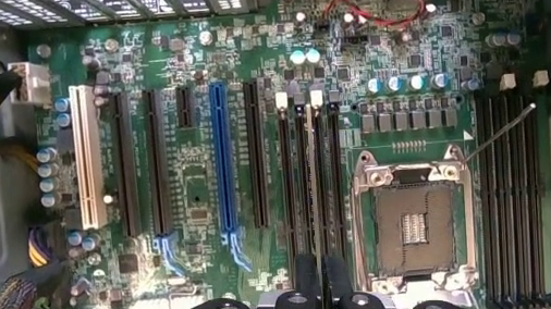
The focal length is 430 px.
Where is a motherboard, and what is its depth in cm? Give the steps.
Location: (215, 148)
Opposite edges: (40, 164), (547, 142)
Span in the image = sqrt((547 - 40)^2 + (164 - 142)^2) = 507 px
True span: about 32.1 cm
Distance = focal length * true span / span in the image = 430 * 32.1 / 507 = 27.2 cm
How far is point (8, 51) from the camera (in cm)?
25.8
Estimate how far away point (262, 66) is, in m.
0.270
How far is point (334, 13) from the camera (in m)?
0.268
